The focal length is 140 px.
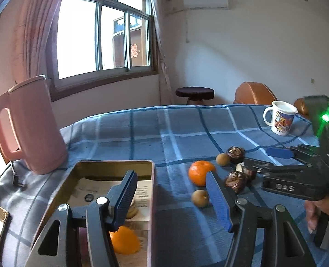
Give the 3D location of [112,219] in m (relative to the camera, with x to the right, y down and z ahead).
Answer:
(-0.030, 0.048, 0.065)

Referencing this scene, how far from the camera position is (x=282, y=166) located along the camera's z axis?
12.2cm

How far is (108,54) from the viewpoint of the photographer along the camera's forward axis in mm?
1371

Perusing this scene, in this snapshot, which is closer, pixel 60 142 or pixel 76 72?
pixel 60 142

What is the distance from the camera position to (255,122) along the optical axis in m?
0.413

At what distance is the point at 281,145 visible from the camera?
0.303m

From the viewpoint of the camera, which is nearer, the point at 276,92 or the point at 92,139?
the point at 92,139

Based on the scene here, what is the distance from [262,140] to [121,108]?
1554mm

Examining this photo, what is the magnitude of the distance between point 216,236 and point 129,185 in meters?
0.135

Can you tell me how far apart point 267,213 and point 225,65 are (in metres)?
2.598

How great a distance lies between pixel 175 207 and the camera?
189mm

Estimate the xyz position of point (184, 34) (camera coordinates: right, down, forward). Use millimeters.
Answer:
(340, -1818, 2105)

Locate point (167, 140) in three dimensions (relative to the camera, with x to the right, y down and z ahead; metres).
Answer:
(0.007, 0.017, 0.355)

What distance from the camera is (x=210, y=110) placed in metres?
0.431

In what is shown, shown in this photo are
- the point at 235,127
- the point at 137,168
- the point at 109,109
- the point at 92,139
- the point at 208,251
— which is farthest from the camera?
the point at 109,109

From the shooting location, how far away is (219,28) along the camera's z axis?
181.9cm

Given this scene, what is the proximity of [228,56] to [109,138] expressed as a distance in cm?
247.3

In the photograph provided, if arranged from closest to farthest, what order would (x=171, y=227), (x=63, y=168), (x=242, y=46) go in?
(x=171, y=227)
(x=63, y=168)
(x=242, y=46)

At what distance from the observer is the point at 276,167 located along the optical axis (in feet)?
0.416

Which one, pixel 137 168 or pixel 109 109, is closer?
pixel 137 168

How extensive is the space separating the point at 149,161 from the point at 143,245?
12.7 cm

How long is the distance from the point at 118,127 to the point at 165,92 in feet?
7.268

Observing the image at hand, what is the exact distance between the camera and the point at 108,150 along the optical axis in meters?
0.332
